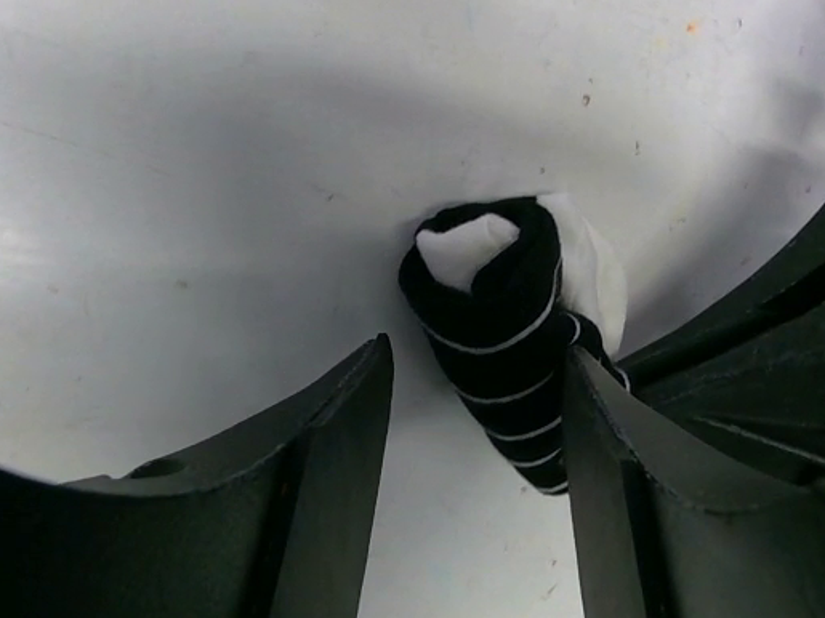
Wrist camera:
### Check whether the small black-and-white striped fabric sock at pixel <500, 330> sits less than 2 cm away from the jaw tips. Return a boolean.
True

